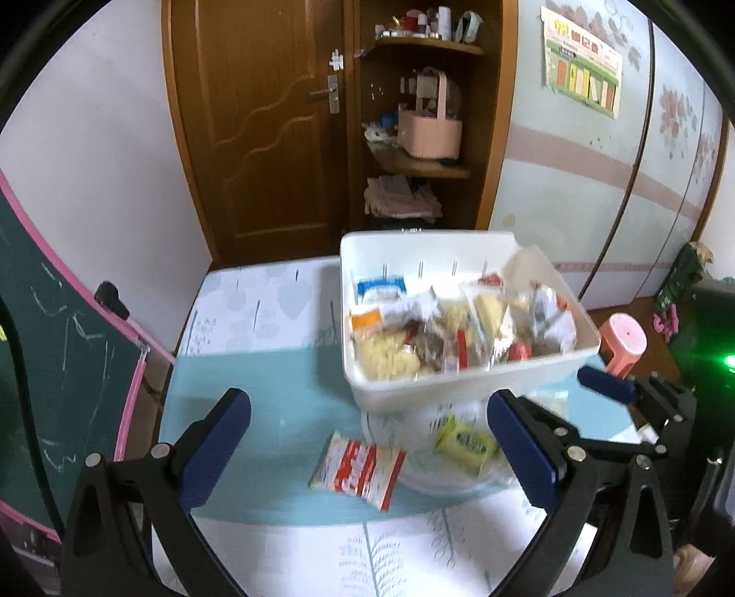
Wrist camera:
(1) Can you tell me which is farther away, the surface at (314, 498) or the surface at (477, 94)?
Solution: surface at (477, 94)
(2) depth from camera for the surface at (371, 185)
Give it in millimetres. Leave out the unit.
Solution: 1219
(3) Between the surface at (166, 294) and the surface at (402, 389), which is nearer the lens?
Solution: surface at (402, 389)
